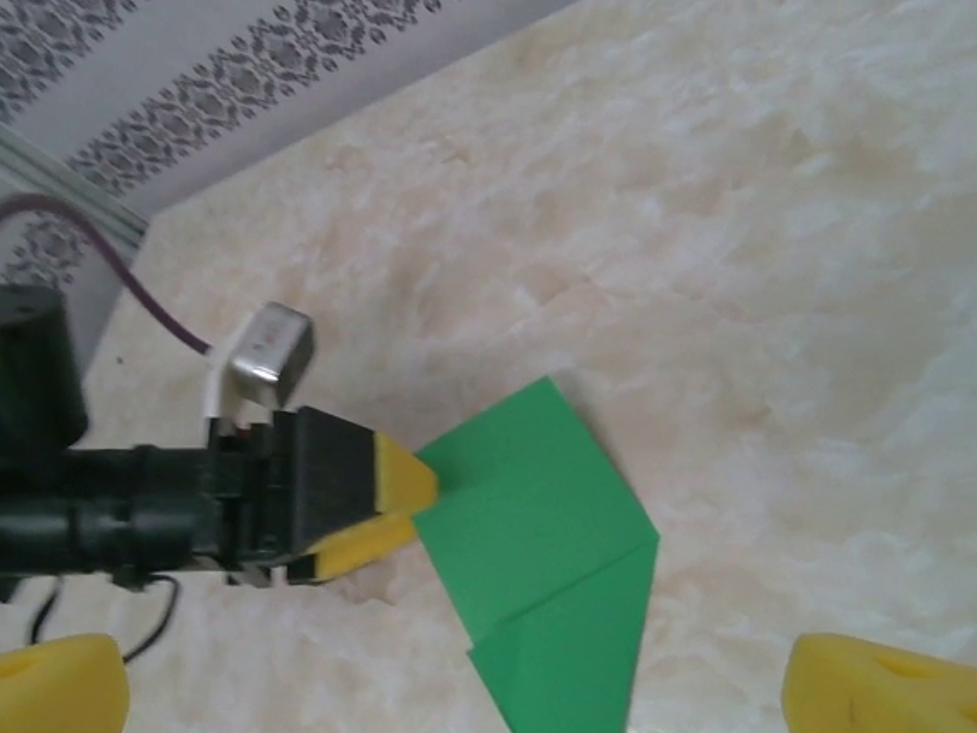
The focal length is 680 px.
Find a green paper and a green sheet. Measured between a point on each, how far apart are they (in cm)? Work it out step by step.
Green paper: at (558, 666), depth ≈ 28.5 cm
Green sheet: at (539, 537), depth ≈ 31.1 cm
Offset in the image plane ≈ 5.0 cm
Depth offset = 31.1 − 28.5 = 2.6 cm
Straight-line distance = √(offset in the image plane² + depth offset²) = √(5.0² + 2.6²) = 5.6 cm
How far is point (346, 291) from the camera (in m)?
0.50
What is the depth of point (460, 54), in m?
0.55
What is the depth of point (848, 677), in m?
0.08
